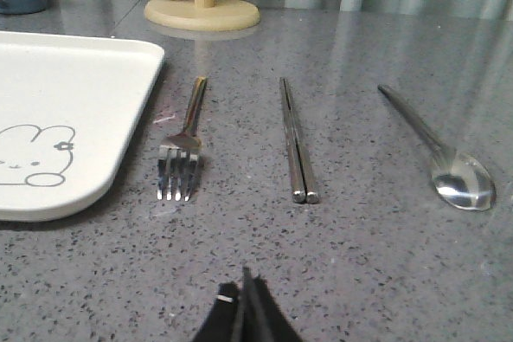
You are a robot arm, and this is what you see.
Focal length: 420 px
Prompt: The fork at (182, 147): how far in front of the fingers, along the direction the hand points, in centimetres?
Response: roughly 14.1 cm

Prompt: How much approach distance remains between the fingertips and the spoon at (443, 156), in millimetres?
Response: roughly 177 mm

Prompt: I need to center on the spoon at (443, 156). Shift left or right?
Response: right

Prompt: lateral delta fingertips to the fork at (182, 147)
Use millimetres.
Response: 35 mm to the left

